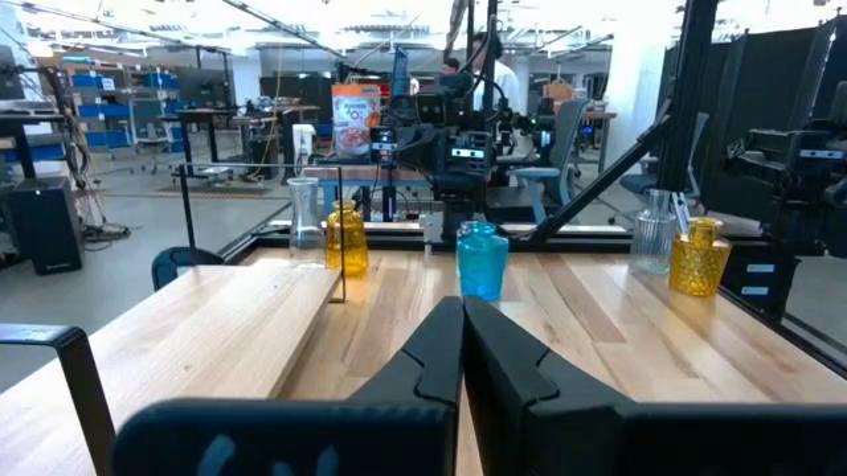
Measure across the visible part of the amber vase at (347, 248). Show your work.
True size ≈ 11.2 cm
Endpoints: (347, 201), (347, 274)
Size in pixels = 274 - 201 = 73 px
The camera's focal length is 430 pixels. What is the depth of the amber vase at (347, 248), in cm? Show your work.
Depth = focal length · true size / size in pixels = 430 · 11.2 / 73 = 66.0 cm
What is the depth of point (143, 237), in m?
3.49
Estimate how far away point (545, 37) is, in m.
4.17
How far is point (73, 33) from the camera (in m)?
4.25
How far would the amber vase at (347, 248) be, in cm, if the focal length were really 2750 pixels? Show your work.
Depth = focal length · true size / size in pixels = 2750 · 11.2 / 73 = 421.9 cm
